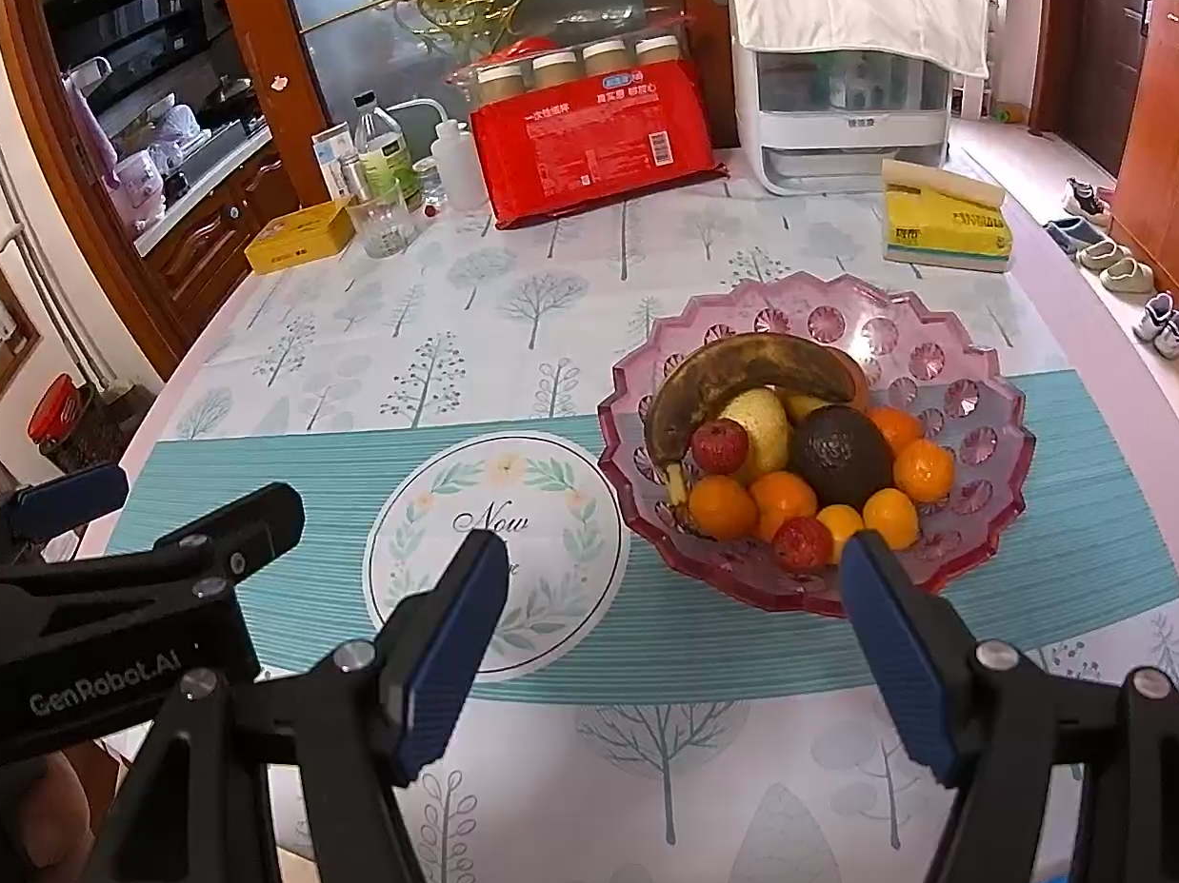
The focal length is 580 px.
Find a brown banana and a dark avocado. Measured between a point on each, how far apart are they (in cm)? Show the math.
Brown banana: at (749, 366), depth ≈ 34.0 cm
Dark avocado: at (839, 457), depth ≈ 33.0 cm
Difference across the image ≈ 7.5 cm
Depth difference = 34.0 - 33.0 = 1.0 cm
Total distance = √(difference across the image² + depth difference²) = √(7.5² + 1.0²) = 7.6 cm
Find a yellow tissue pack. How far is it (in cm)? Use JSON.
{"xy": [949, 223], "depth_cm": 52.3}
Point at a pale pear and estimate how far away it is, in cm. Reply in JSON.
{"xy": [762, 428], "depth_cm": 34.6}
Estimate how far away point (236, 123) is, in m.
1.425
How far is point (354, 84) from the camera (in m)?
0.743
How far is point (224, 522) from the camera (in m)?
0.107
